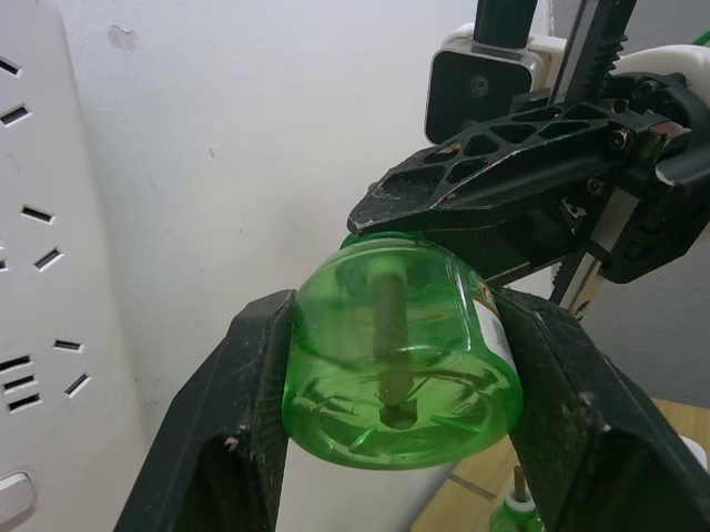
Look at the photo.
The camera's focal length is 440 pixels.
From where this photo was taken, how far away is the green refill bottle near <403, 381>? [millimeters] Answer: 74 millimeters.
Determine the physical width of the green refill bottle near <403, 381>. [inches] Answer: 1.5 inches.
